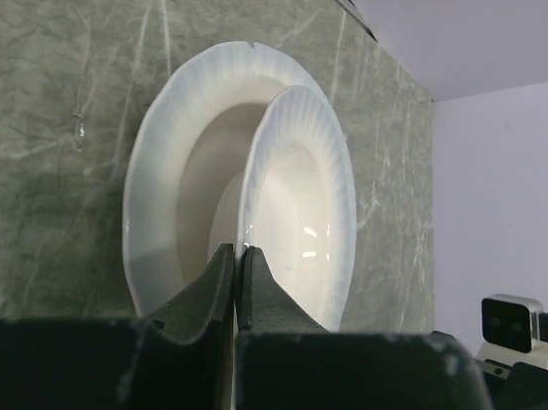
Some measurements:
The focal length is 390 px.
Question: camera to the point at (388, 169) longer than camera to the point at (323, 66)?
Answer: yes

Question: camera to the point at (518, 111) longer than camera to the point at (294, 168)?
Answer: yes

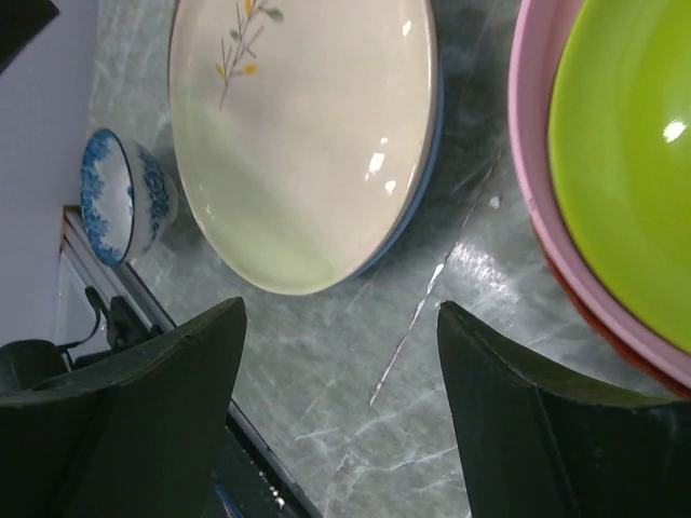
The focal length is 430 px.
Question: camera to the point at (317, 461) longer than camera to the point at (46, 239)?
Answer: no

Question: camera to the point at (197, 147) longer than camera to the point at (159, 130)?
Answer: no

